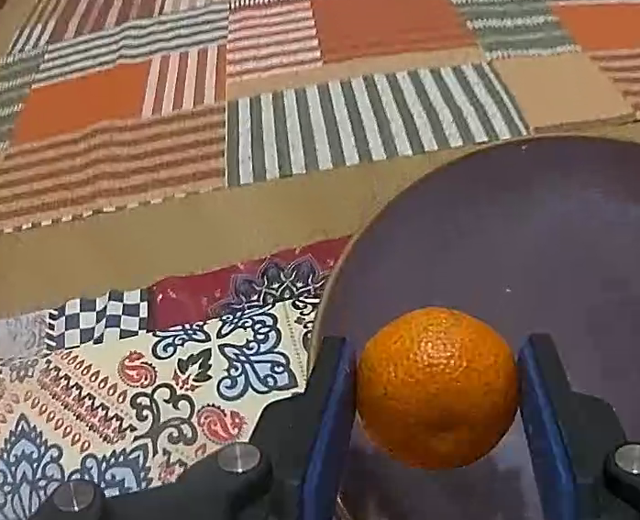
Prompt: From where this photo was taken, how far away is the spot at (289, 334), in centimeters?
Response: About 20.3 centimeters.

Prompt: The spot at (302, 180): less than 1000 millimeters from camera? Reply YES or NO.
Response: YES.

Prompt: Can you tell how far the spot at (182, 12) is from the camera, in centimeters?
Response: About 71.3 centimeters.

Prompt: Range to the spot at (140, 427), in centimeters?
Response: About 18.8 centimeters.

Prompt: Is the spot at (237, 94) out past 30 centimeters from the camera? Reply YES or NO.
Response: YES.

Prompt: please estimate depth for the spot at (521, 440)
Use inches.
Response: About 6.2 inches.

